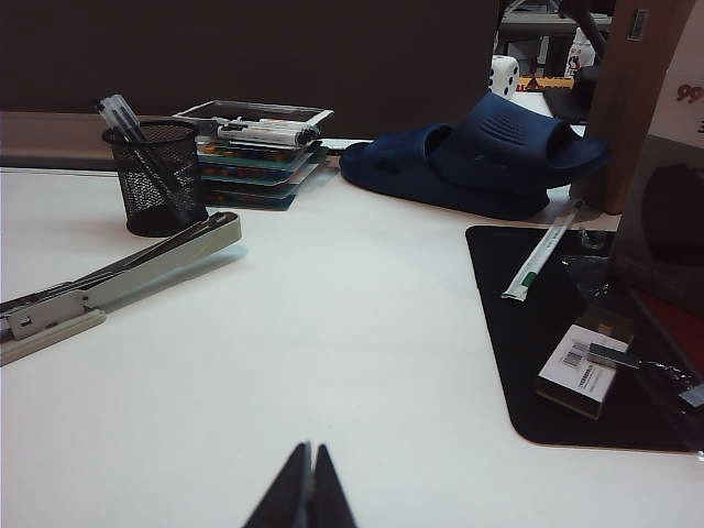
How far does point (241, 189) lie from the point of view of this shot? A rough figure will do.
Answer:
23 inches
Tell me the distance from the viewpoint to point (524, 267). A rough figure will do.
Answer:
18 inches
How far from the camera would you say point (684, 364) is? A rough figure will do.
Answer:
13 inches
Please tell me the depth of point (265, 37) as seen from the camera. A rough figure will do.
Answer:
27 inches
